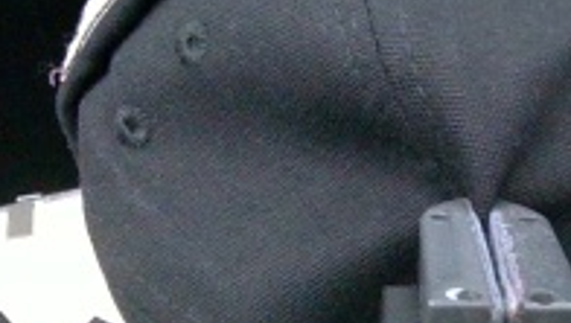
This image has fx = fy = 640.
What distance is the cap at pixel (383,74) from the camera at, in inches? 4.1 in
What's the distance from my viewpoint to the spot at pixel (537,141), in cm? 11.0 cm
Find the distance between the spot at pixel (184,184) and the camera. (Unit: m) 0.124 m
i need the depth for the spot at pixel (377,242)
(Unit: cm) 10.9 cm
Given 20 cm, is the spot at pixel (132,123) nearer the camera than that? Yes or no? Yes
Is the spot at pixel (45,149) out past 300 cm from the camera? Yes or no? No
